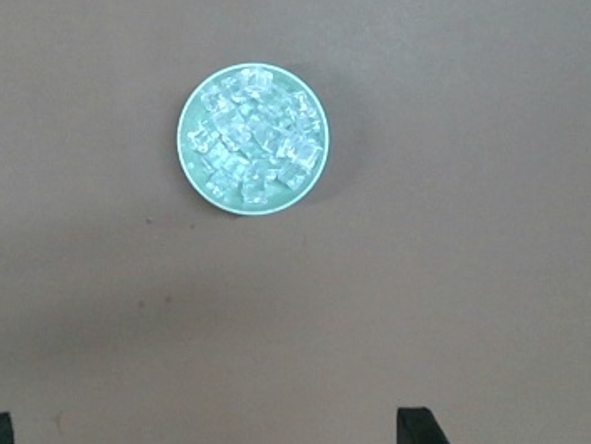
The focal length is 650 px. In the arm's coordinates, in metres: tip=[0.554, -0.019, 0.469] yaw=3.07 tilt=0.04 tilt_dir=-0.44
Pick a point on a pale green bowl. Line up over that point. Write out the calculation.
Pale green bowl: pixel (282, 200)
Spot straight below the gripper: (252, 204)
Offset right in the image ≈ 0.026 m
Offset up in the image ≈ 0.003 m
Image right, in the arm's axes = (cos(yaw), sin(yaw)) = (cos(3.07), sin(3.07)) = (-0.997, 0.072)
Image up, in the arm's axes = (-sin(yaw), cos(yaw)) = (-0.072, -0.997)
Move = offset right × image right + offset up × image up = 0.026 × (-0.997, 0.072) + 0.003 × (-0.072, -0.997) = (-0.026, -0.001) m
Goal = tip + move = (0.554, -0.019) + (-0.026, -0.001) = (0.528, -0.020) m
Distance to move = √((-0.026)² + (-0.001)²) = 0.026 m
Lined up to begin with (within 0.02 m)? 0.026 ≥ 0.02, so no
